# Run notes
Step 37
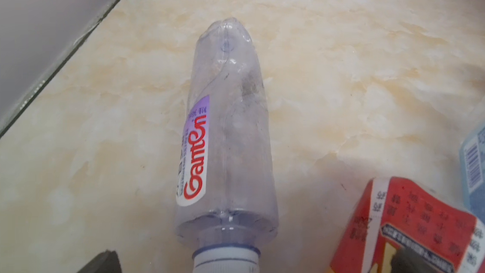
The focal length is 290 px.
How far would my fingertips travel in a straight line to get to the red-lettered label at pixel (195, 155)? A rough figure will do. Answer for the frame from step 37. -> 72mm
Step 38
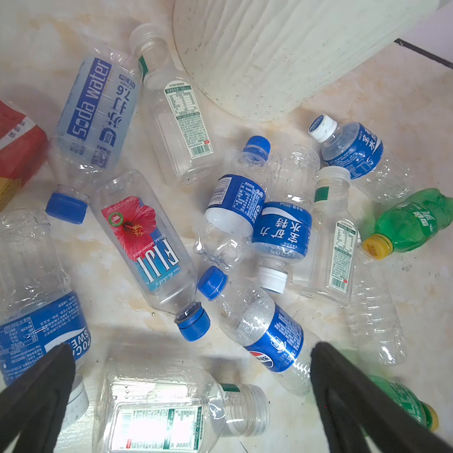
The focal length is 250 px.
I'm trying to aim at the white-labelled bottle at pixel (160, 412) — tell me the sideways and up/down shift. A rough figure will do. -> left 22mm / down 135mm
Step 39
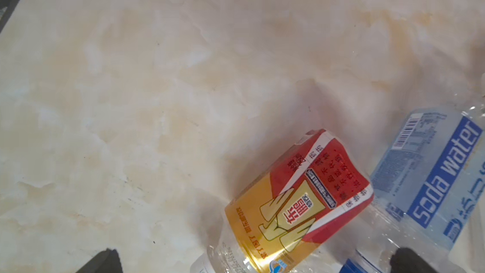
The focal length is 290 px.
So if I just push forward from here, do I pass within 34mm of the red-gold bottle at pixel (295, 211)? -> no
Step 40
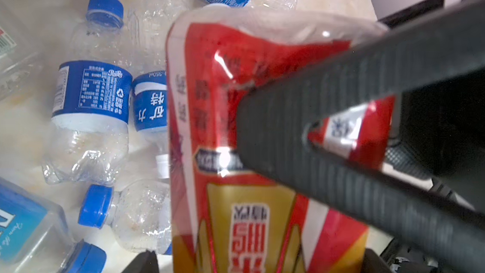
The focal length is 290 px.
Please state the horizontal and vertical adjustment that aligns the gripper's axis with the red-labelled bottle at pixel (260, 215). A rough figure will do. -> right 2mm / up 36mm
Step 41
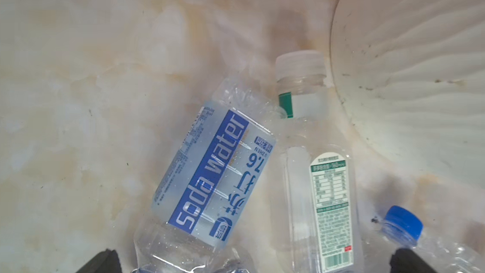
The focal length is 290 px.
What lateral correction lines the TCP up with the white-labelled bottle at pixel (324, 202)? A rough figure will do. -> right 53mm
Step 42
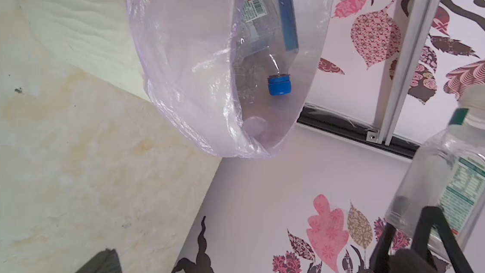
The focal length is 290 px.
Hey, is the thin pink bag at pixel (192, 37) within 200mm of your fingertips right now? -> yes
